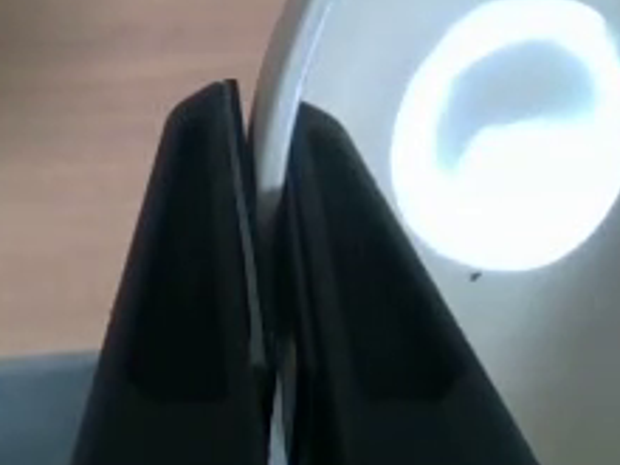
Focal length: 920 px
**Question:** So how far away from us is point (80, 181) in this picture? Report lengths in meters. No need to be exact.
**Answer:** 0.33 meters

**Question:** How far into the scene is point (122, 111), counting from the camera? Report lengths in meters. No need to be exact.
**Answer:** 0.33 meters

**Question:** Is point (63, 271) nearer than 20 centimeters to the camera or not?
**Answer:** No

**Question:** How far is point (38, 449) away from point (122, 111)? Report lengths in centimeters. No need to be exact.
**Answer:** 77 centimeters

